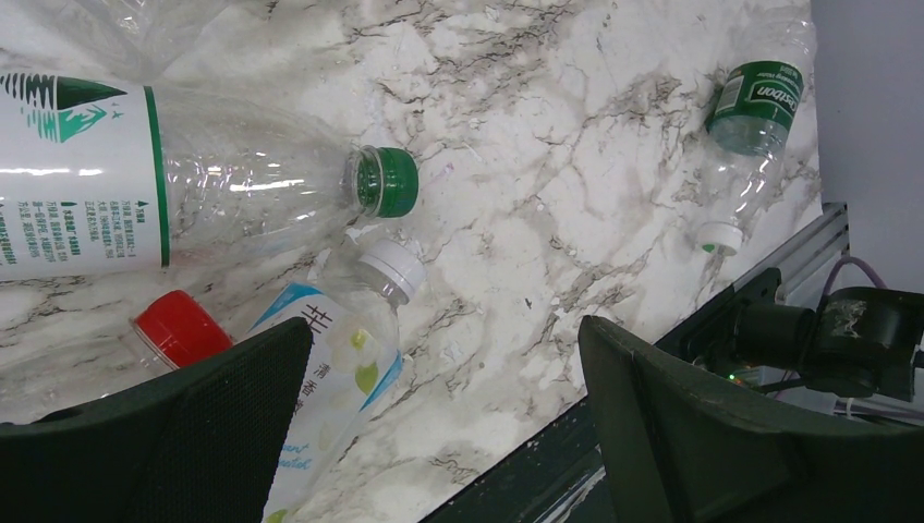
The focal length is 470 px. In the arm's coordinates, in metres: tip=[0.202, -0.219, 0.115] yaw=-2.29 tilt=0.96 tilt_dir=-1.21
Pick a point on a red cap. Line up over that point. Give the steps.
Red cap: pixel (174, 321)
Spot straight below the gripper: (369, 304)
Offset right in the image ≈ -0.069 m
Offset up in the image ≈ -0.002 m
Image right, in the arm's axes = (cos(yaw), sin(yaw)) = (cos(-2.29), sin(-2.29)) = (-0.659, -0.752)
Image up, in the arm's axes = (-sin(yaw), cos(yaw)) = (0.752, -0.659)
Move = offset right × image right + offset up × image up = -0.069 × (-0.659, -0.752) + (-0.002) × (0.752, -0.659) = (0.044, 0.053) m
Goal = tip + move = (0.202, -0.219) + (0.044, 0.053) = (0.246, -0.166) m
Length of the move = √(0.044² + 0.053²) = 0.069 m
Lined up before the move (within 0.02 m)? 0.069 ≥ 0.02, so no
